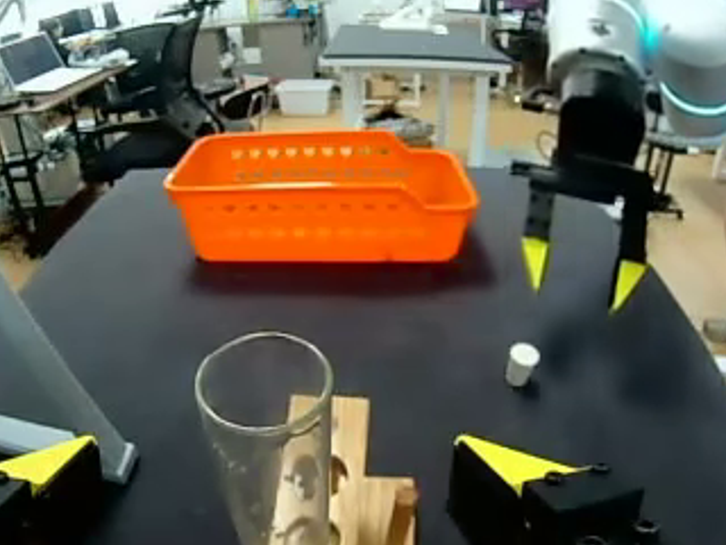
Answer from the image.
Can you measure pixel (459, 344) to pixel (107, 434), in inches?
10.5in.
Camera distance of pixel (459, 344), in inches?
15.0in.
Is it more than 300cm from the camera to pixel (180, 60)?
No.
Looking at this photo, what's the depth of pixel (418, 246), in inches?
18.0in.
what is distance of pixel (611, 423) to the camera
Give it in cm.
31.1cm.
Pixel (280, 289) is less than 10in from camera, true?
No.
